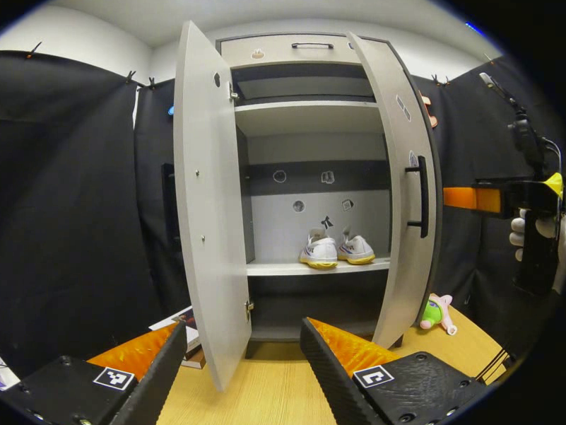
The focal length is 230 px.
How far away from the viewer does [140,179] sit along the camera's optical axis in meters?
0.922

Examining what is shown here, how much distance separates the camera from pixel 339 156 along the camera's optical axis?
76.1cm

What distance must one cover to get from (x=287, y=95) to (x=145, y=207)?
2.784 feet

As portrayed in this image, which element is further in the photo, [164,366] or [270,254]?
[270,254]

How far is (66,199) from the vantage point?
0.527 m

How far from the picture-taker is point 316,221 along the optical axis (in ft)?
2.582

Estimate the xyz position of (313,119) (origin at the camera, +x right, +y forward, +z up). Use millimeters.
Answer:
(95, 597, 301)

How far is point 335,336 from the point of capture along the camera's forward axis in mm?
117

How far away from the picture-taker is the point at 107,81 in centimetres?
62.2

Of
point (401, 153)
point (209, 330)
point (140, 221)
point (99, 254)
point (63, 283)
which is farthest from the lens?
point (140, 221)

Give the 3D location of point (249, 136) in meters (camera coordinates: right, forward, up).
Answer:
(-0.109, 0.736, 0.302)

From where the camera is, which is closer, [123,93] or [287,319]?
[287,319]

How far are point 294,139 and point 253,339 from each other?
0.733m

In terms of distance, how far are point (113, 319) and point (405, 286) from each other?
1.080 m

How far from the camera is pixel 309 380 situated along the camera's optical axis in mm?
435

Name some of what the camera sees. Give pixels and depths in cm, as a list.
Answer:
- grey shoe cabinet [310,117]: 57.9 cm

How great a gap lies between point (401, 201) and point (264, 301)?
0.590m

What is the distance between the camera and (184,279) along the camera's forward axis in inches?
39.58
